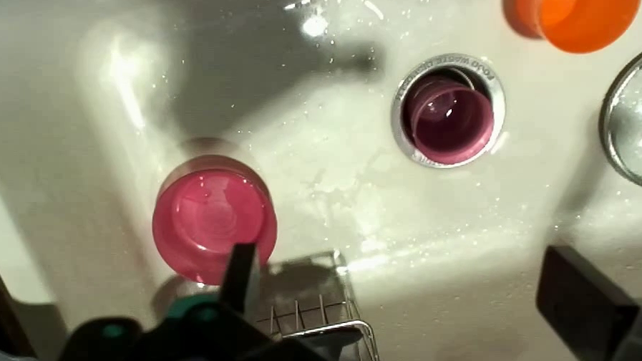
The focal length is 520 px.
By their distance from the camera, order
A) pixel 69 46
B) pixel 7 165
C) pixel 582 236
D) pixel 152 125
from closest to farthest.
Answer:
pixel 7 165, pixel 69 46, pixel 152 125, pixel 582 236

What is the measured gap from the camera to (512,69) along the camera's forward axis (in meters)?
0.516

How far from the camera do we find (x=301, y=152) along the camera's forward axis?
53.3cm

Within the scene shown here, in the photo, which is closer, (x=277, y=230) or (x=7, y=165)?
(x=7, y=165)

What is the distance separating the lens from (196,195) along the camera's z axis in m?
0.530

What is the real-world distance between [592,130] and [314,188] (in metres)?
0.281

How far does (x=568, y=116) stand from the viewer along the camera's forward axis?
1.745ft

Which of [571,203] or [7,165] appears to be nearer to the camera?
[7,165]

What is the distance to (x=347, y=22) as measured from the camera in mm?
495

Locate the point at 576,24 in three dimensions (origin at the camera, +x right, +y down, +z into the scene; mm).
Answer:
(214, -131, 462)

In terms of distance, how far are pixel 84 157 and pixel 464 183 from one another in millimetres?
371

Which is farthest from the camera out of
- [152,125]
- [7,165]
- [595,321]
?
[152,125]

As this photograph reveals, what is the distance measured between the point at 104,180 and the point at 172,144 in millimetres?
75

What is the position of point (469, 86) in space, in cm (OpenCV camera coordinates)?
(14.2, -9.0, 51.7)

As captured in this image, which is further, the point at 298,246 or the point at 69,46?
the point at 298,246

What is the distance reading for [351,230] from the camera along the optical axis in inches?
22.05

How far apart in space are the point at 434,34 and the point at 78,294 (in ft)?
1.271

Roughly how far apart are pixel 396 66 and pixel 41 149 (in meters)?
0.320

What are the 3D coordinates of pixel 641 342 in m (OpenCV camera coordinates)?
(0.061, 0.031, 0.102)

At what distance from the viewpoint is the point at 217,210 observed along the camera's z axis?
21.21 inches

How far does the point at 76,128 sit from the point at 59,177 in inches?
2.36

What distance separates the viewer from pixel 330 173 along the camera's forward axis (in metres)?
0.541

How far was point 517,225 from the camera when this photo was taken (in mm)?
565
